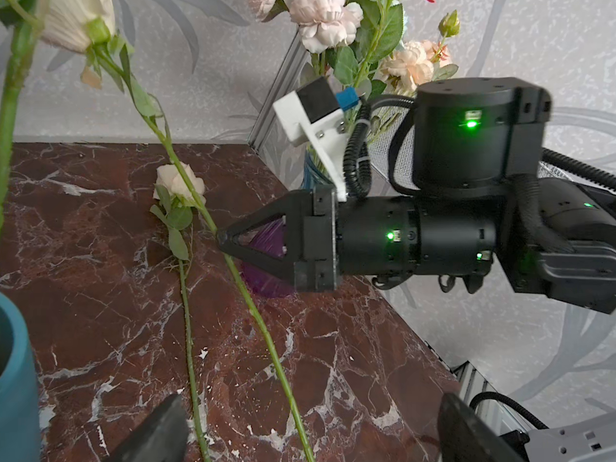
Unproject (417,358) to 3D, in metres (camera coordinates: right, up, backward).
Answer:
(0.211, -0.228, -0.629)

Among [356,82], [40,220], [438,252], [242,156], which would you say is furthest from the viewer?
[242,156]

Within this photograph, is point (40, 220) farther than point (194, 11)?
No

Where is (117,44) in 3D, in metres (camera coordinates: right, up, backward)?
(-0.097, 0.089, -0.166)

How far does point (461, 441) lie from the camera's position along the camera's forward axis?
0.079 meters

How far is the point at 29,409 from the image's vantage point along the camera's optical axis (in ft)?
0.519

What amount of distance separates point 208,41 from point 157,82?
0.404 feet

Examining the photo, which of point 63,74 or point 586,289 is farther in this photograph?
point 63,74

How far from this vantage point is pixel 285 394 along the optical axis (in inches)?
17.04

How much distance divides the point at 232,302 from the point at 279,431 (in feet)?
0.573

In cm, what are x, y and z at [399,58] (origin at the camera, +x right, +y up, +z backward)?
(12.4, 21.8, -43.7)

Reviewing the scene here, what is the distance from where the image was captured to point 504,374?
2.196 ft

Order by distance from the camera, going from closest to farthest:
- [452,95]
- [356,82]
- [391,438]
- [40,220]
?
1. [452,95]
2. [356,82]
3. [40,220]
4. [391,438]

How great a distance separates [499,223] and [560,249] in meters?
0.037

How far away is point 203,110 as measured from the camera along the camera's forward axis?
0.733 meters

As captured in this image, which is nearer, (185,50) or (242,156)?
(185,50)

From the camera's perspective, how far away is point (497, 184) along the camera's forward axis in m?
0.200

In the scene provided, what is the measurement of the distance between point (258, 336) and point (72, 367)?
219mm

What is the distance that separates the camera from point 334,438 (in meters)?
0.427

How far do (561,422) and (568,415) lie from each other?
21mm

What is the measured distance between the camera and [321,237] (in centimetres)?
21.2

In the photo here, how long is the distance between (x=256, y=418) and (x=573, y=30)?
2.355 ft

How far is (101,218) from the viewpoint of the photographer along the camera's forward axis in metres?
0.467
